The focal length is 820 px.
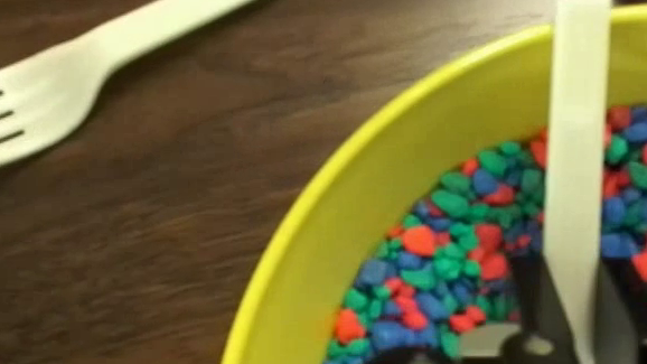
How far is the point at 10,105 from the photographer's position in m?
0.230

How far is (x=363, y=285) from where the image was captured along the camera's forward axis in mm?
189

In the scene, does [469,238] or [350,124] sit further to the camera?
[350,124]

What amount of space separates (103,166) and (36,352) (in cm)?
5.1

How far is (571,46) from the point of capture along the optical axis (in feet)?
0.521

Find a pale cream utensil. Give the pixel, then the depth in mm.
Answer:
(580, 100), 158 mm

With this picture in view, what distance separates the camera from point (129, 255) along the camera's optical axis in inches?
8.79

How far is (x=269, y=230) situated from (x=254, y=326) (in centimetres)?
7.1

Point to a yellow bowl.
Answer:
(292, 232)

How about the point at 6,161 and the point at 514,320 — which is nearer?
the point at 514,320

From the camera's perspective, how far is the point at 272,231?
0.723ft

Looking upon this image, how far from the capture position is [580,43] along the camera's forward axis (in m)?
0.158

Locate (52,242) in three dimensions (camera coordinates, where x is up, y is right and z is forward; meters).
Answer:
(-0.016, -0.071, 0.226)

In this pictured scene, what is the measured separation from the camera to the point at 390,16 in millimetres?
229

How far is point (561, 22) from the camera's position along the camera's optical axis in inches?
6.29

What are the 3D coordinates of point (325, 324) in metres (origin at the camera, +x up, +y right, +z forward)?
(-0.032, 0.001, 0.181)

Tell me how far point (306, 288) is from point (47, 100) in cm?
10.2

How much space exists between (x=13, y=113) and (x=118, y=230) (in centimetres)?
4.2
